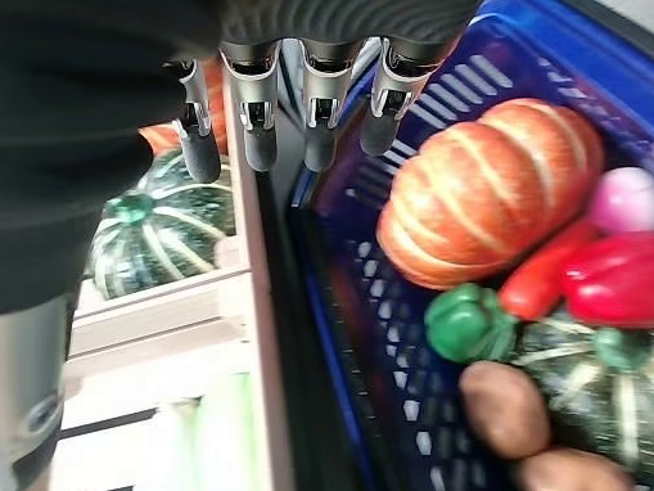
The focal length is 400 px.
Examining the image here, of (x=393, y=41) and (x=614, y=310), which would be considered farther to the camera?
(x=614, y=310)

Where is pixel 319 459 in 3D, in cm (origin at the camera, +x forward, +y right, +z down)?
(35.0, -0.7, 18.6)

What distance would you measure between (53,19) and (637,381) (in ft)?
1.60

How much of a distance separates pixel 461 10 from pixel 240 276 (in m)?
0.34

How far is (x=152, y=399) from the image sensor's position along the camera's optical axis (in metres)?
0.50

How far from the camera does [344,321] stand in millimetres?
425

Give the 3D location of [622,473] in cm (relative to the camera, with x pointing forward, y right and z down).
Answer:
(37.4, 25.8, 20.1)

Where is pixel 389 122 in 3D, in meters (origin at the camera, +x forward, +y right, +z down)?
(0.162, 0.024, -0.047)

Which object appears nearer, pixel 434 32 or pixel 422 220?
pixel 434 32

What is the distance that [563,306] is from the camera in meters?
0.43

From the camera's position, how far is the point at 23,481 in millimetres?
76

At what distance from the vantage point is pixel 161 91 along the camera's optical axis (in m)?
0.06

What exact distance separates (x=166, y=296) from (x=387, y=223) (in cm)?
25.4

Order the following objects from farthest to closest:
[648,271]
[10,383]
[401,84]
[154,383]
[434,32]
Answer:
1. [154,383]
2. [648,271]
3. [401,84]
4. [434,32]
5. [10,383]

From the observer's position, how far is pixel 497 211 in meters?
0.41

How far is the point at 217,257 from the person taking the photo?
0.44 m

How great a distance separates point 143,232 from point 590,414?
49.2cm

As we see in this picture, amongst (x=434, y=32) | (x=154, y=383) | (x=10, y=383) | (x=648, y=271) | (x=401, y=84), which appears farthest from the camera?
(x=154, y=383)

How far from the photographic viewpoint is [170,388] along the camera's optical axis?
504 mm

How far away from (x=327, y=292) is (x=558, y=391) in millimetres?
250

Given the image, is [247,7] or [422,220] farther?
[422,220]

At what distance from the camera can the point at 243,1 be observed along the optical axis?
0.07 m

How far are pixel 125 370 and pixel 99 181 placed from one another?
54.0 cm
